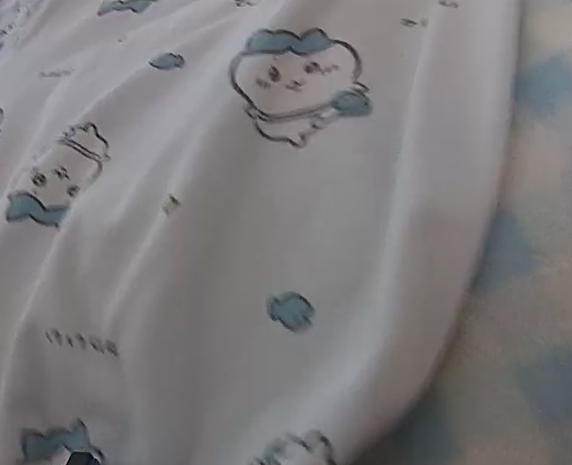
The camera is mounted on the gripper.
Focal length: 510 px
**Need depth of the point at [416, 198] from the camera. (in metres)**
0.102 metres

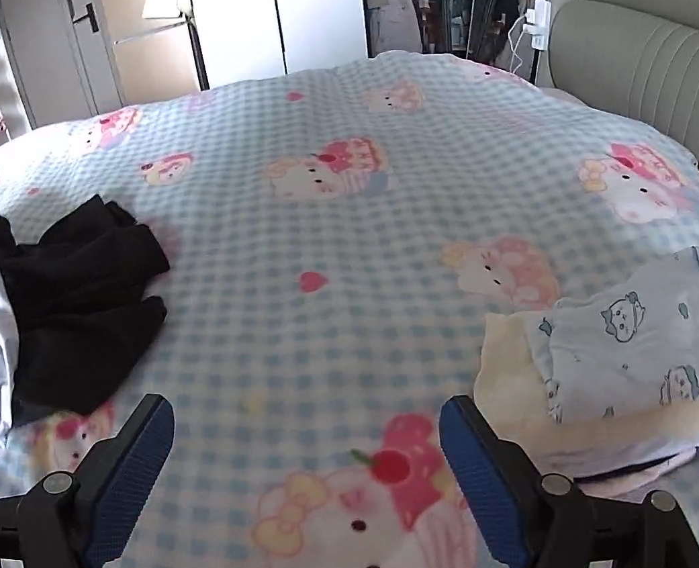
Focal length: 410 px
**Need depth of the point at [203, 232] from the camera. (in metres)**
0.597 metres

